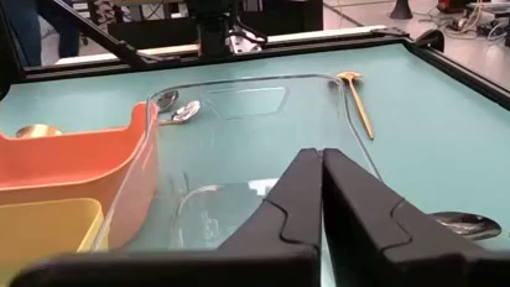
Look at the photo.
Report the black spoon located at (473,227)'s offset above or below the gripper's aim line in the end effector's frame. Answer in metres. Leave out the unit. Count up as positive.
-0.135

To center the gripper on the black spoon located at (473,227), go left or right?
right

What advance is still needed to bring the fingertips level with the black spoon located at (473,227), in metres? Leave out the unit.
0.150

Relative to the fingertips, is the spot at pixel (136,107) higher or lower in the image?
higher

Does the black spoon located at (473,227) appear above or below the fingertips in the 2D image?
below

